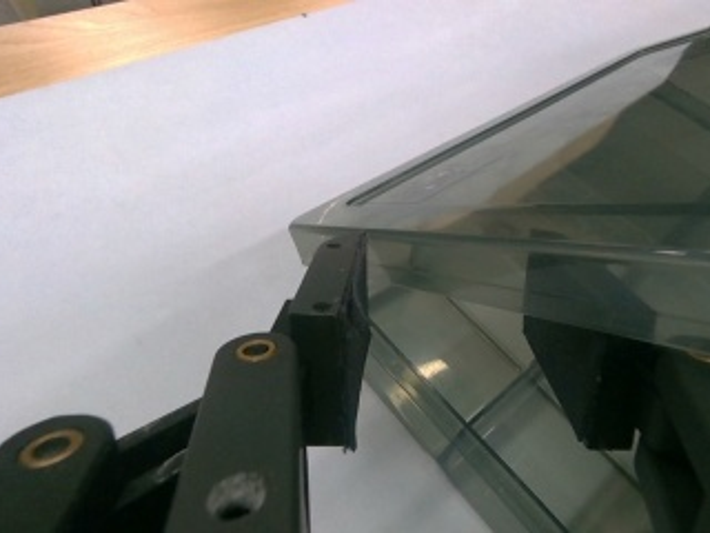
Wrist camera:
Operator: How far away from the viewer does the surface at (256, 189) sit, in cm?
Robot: 21.4 cm.
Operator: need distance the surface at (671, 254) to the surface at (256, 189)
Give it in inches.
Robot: 7.0 in.
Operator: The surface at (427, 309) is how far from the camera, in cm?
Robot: 18.2 cm.
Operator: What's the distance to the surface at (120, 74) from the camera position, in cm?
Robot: 25.4 cm.
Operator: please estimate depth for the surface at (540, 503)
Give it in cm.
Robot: 14.3 cm.
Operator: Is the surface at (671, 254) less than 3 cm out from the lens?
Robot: No.
